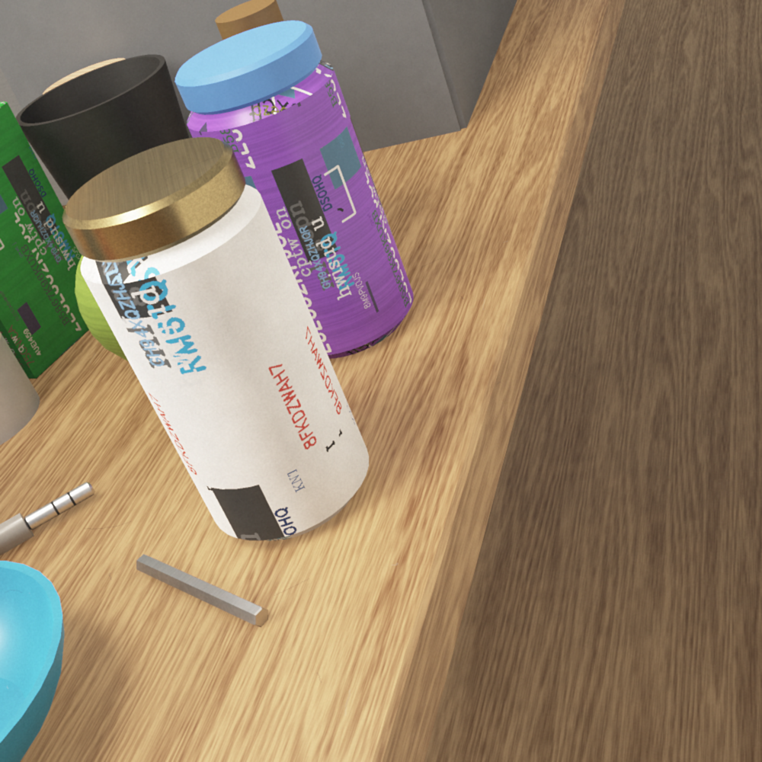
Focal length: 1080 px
estimated depth of the jar @ (304, 175): 43.5 cm
estimated depth of the point at (199, 227): 32.8 cm
estimated depth of the point at (224, 37): 50.0 cm
estimated depth of the point at (212, 264): 33.1 cm
estimated depth of the plug @ (40, 517): 44.5 cm
estimated depth of the point at (337, 458): 38.3 cm
